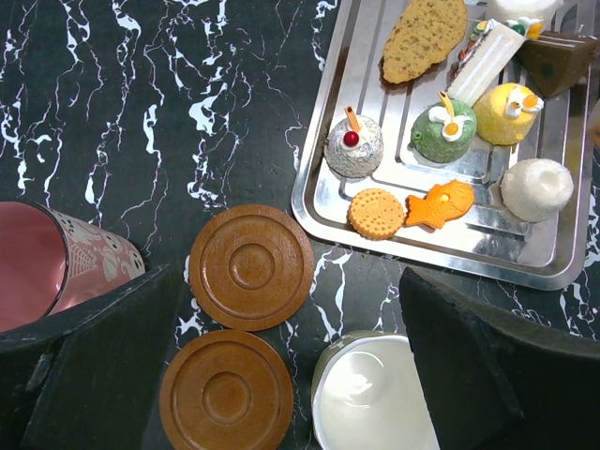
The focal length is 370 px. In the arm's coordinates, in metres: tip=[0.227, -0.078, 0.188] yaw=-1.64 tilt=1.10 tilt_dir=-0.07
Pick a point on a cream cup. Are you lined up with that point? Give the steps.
Cream cup: pixel (375, 394)
Going straight down, the gripper lands at: (294, 295)
Offset right in the image ≈ 0.063 m
Offset up in the image ≈ -0.077 m
Image right, in the arm's axes = (cos(yaw), sin(yaw)) = (cos(-1.64), sin(-1.64)) = (-0.069, -0.998)
Image up, in the arm's axes = (-sin(yaw), cos(yaw)) = (0.998, -0.069)
Move = offset right × image right + offset up × image up = 0.063 × (-0.069, -0.998) + (-0.077) × (0.998, -0.069) = (-0.081, -0.058) m
Goal = tip + move = (0.227, -0.078) + (-0.081, -0.058) = (0.146, -0.136) m
Length of the move = √((-0.081)² + (-0.058)²) = 0.100 m
Lined up (within 0.02 m)? 0.100 ≥ 0.02, so no
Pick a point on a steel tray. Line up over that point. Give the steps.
Steel tray: pixel (441, 246)
Going straight down, the gripper lands at: (294, 295)
Offset right in the image ≈ 0.130 m
Offset up in the image ≈ 0.043 m
Image right, in the arm's axes = (cos(yaw), sin(yaw)) = (cos(-1.64), sin(-1.64)) = (-0.069, -0.998)
Image up, in the arm's axes = (-sin(yaw), cos(yaw)) = (0.998, -0.069)
Move = offset right × image right + offset up × image up = 0.130 × (-0.069, -0.998) + 0.043 × (0.998, -0.069) = (0.034, -0.133) m
Goal = tip + move = (0.227, -0.078) + (0.034, -0.133) = (0.261, -0.211) m
Length of the move = √(0.034² + (-0.133)²) = 0.137 m
Lined up to begin with (within 0.02 m)? 0.137 ≥ 0.02, so no
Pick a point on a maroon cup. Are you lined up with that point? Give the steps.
Maroon cup: pixel (37, 277)
Going straight down, the gripper lands at: (294, 295)
Offset right in the image ≈ -0.211 m
Offset up in the image ≈ 0.012 m
Image right, in the arm's axes = (cos(yaw), sin(yaw)) = (cos(-1.64), sin(-1.64)) = (-0.069, -0.998)
Image up, in the arm's axes = (-sin(yaw), cos(yaw)) = (0.998, -0.069)
Move = offset right × image right + offset up × image up = -0.211 × (-0.069, -0.998) + 0.012 × (0.998, -0.069) = (0.027, 0.210) m
Goal = tip + move = (0.227, -0.078) + (0.027, 0.210) = (0.254, 0.132) m
Length of the move = √(0.027² + 0.210²) = 0.212 m
Lined up (within 0.02 m)? 0.212 ≥ 0.02, so no
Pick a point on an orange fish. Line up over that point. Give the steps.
Orange fish: pixel (441, 204)
Going straight down, the gripper lands at: (294, 295)
Offset right in the image ≈ 0.127 m
Offset up in the image ≈ 0.077 m
Image right, in the arm's axes = (cos(yaw), sin(yaw)) = (cos(-1.64), sin(-1.64)) = (-0.069, -0.998)
Image up, in the arm's axes = (-sin(yaw), cos(yaw)) = (0.998, -0.069)
Move = offset right × image right + offset up × image up = 0.127 × (-0.069, -0.998) + 0.077 × (0.998, -0.069) = (0.068, -0.132) m
Goal = tip + move = (0.227, -0.078) + (0.068, -0.132) = (0.295, -0.210) m
Length of the move = √(0.068² + (-0.132)²) = 0.148 m
Lined up to begin with (within 0.02 m)? 0.148 ≥ 0.02, so no
